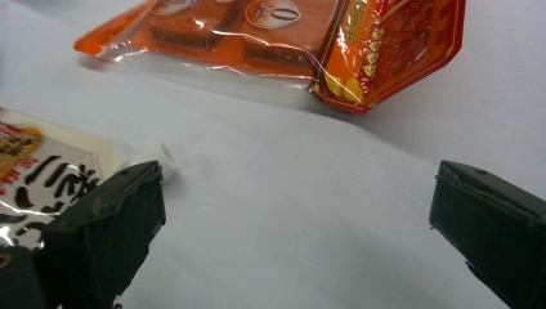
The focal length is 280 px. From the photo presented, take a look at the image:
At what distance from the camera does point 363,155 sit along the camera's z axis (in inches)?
5.83

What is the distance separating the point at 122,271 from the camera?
2.63 inches

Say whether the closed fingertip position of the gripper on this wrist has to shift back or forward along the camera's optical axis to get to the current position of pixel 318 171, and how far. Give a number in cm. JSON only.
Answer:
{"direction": "forward", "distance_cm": 3.3}

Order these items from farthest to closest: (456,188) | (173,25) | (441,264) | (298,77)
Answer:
(173,25) > (298,77) > (441,264) > (456,188)

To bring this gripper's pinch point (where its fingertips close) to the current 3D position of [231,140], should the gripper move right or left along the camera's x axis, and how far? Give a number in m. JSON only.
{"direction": "left", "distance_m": 0.032}

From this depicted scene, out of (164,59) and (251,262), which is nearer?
(251,262)

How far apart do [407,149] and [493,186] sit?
0.079 metres

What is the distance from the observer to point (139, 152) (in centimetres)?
16.3

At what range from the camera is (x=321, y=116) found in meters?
0.165

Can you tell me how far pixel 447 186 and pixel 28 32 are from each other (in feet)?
1.087

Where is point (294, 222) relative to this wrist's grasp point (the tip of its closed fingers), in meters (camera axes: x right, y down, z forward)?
(0.001, 0.025, 0.019)

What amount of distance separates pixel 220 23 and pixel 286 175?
0.118 metres

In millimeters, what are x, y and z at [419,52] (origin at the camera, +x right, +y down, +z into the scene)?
(71, -49, 134)

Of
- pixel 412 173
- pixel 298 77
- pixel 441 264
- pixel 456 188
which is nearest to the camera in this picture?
pixel 456 188

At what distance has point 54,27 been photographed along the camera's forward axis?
0.806 ft

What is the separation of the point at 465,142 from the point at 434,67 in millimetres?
54

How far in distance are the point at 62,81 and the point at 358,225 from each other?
22.7 centimetres

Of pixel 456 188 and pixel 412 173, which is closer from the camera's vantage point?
pixel 456 188

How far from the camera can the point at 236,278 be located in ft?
0.395

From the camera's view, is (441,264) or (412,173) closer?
(441,264)

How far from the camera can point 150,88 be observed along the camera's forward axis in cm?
19.3

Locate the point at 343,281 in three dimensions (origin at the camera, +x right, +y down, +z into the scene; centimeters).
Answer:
(3.0, 5.3, 11.6)

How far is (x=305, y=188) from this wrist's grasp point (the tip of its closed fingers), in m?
0.031

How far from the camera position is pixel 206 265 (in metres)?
0.124

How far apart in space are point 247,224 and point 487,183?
9.5 cm

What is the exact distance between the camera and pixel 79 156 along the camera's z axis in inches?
5.84

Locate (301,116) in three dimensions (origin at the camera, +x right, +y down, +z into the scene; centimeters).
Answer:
(1.7, -2.2, 16.6)
